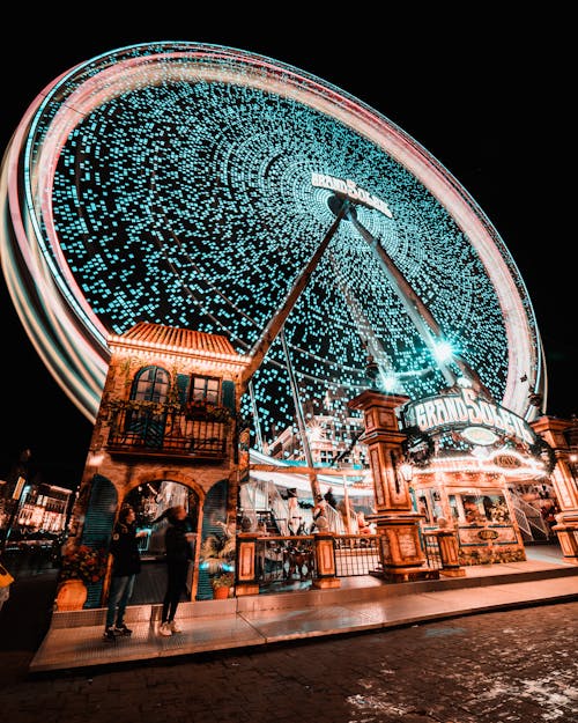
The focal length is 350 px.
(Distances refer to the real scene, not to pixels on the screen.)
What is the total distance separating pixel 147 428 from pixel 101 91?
47.6 ft

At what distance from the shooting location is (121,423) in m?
9.49

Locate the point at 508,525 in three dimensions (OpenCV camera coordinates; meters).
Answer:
(8.56, 6.41, 13.64)

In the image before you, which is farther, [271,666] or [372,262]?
[372,262]

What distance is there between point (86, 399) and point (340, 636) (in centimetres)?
1156

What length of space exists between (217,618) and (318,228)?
19.0 m

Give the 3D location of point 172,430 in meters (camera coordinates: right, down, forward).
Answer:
(-3.27, 1.95, 9.82)

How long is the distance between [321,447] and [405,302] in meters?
29.2

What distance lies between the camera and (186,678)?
4.25 meters

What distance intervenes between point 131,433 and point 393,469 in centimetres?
762

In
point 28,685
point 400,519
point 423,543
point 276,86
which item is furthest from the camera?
point 276,86

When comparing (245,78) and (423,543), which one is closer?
(423,543)

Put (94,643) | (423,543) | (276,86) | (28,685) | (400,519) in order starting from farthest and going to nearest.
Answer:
(276,86) > (423,543) > (400,519) > (94,643) > (28,685)

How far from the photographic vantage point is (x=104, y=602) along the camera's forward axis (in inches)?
312

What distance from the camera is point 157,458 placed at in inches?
371

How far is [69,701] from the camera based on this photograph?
3695mm

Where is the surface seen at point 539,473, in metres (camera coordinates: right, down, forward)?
(9.93, 4.45, 13.85)

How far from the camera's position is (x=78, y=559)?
24.5 ft

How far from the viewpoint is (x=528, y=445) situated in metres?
12.4

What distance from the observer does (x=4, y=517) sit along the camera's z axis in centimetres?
1955

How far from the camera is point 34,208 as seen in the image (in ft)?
38.4

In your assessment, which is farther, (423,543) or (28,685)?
(423,543)

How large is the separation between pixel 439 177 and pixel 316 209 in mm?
8189
